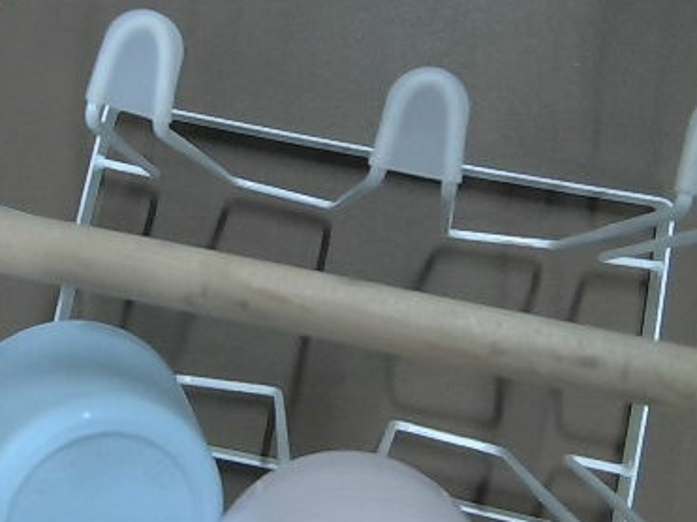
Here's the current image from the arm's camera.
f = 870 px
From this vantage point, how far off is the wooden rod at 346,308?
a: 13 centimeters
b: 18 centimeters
b
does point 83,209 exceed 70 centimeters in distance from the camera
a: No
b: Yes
a
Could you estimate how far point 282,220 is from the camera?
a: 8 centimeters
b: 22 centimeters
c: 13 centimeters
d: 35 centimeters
d
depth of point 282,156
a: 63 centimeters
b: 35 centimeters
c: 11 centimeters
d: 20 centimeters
b
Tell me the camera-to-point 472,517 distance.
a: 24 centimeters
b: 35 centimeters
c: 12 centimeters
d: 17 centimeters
b
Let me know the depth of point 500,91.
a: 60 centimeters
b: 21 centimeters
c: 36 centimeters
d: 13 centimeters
c
